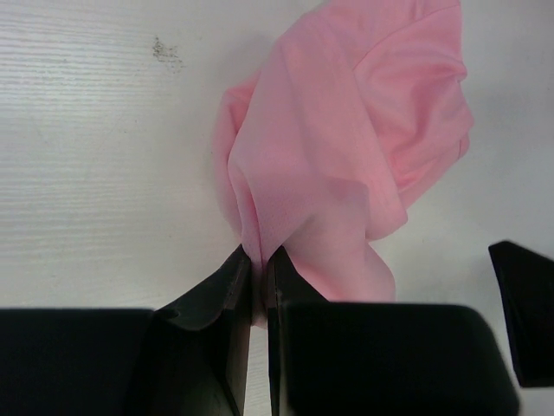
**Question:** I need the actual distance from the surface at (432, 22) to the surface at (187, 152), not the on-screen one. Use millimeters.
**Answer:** roughly 213 millimeters

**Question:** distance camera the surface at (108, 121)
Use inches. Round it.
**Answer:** 8 inches, roughly.

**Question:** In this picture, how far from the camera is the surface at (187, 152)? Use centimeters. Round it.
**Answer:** 23 centimeters or so.

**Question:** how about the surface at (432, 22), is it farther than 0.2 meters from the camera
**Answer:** yes

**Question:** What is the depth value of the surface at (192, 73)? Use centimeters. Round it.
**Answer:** 22 centimeters, roughly.

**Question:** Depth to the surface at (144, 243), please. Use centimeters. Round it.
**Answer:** Around 23 centimeters.

